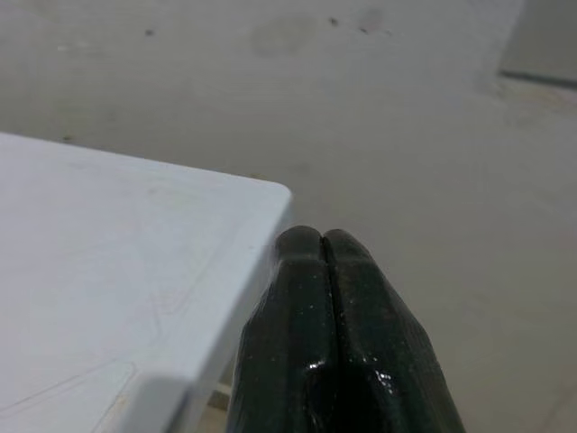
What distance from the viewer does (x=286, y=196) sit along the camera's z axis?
1.213ft

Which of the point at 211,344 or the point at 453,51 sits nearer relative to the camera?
the point at 211,344

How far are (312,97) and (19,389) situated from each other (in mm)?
386

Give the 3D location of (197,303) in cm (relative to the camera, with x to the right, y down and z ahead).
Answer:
(-6.3, 5.9, 24.7)

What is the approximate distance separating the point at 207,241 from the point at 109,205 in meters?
0.11

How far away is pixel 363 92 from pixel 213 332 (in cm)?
32.4

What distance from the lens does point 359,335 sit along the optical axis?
0.06 metres

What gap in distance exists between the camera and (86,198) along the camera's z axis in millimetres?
348

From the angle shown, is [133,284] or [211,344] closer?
[211,344]

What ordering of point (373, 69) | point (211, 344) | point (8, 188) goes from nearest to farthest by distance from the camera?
point (211, 344), point (8, 188), point (373, 69)

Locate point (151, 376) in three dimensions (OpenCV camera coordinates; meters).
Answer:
(-0.078, 0.089, 0.204)

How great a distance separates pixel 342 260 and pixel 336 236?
0.01m

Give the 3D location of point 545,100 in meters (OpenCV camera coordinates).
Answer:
(0.267, -0.122, 0.381)

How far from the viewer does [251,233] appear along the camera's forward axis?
315 millimetres

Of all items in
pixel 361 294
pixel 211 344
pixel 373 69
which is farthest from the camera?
pixel 373 69

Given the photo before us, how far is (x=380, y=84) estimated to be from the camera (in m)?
0.42

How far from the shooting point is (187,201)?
35.1cm

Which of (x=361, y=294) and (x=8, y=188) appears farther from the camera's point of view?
(x=8, y=188)

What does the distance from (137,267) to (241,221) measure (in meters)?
0.10

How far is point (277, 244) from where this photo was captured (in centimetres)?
9.3

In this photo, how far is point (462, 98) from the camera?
1.320ft

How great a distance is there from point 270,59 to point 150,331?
339 millimetres

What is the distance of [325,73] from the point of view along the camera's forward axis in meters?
0.43
